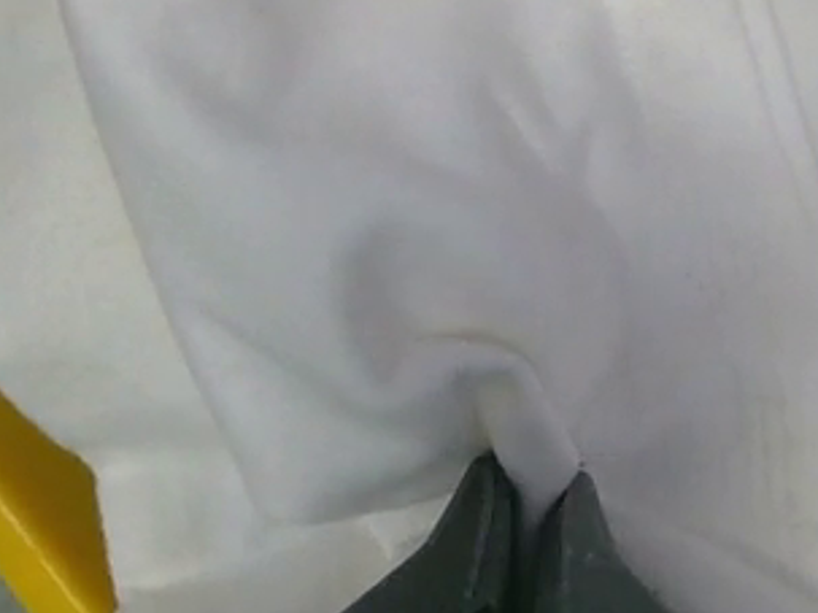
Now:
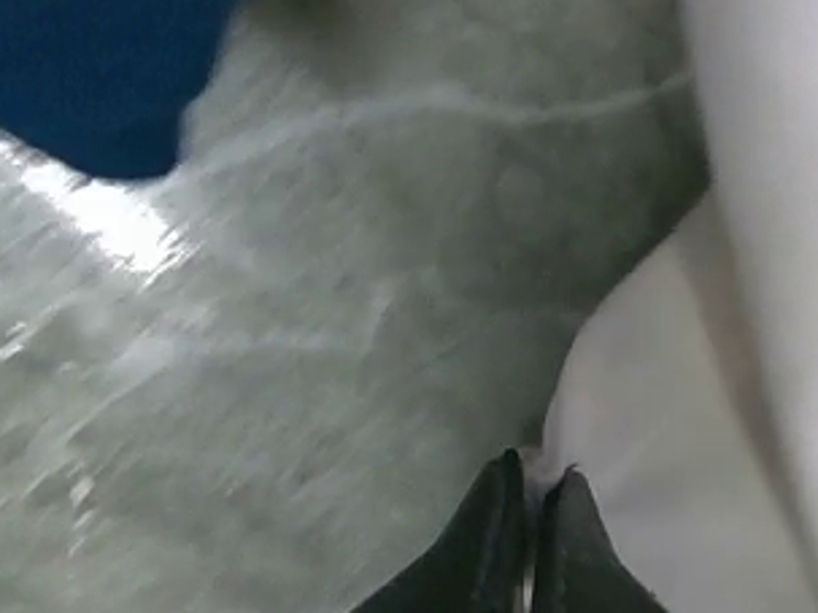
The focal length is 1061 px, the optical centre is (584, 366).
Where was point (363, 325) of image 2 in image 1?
out of view
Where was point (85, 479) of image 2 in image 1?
out of view
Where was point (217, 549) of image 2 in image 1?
out of view
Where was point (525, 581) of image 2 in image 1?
on the gripper
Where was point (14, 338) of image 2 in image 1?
out of view
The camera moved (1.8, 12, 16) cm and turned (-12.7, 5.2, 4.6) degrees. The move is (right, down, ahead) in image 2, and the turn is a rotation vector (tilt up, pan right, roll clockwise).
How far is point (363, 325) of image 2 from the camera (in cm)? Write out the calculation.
Match in image 1: out of view, so can't triangulate
Depth ≈ 15.0 cm
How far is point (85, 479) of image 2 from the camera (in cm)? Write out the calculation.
Match in image 1: out of view, so can't triangulate
Depth ≈ 15.2 cm
